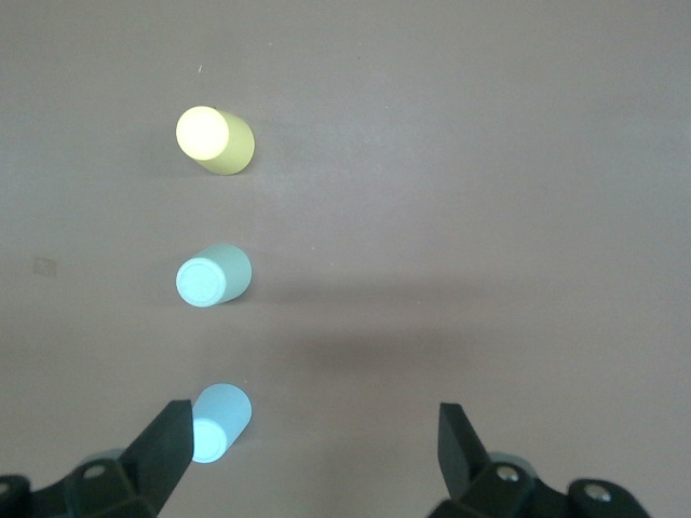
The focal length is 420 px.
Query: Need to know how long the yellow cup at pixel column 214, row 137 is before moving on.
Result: Around 9.6 centimetres long.
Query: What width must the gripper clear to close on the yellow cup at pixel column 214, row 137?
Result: Roughly 6.2 centimetres.
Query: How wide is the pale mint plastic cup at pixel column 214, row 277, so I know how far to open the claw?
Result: Approximately 6.5 centimetres.
